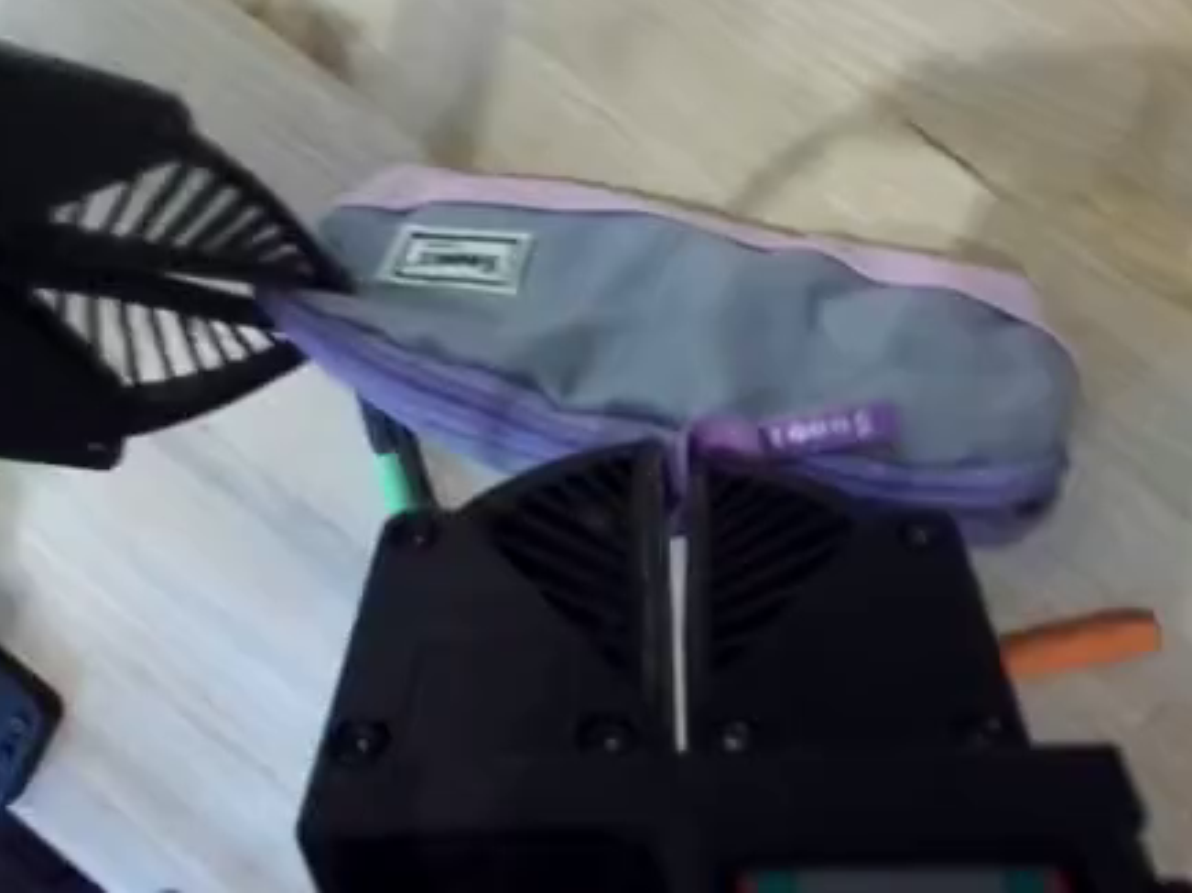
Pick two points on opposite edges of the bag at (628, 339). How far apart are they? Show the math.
Actual size: about 19.1 cm
Edge pixels: (294, 291), (1071, 404)
Size in pixels = sqrt((1071 - 294)^2 + (404 - 291)^2) = 785 px
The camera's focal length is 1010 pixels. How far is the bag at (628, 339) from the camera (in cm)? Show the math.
Distance from the camera = focal length * actual size / size in pixels = 1010 * 19.1 / 785 = 24.6 cm
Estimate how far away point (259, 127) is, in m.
0.339
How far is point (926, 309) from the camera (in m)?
0.236
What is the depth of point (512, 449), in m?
0.223
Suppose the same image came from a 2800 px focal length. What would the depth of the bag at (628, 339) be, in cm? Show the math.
Distance from the camera = focal length * actual size / size in pixels = 2800 * 19.1 / 785 = 68.1 cm
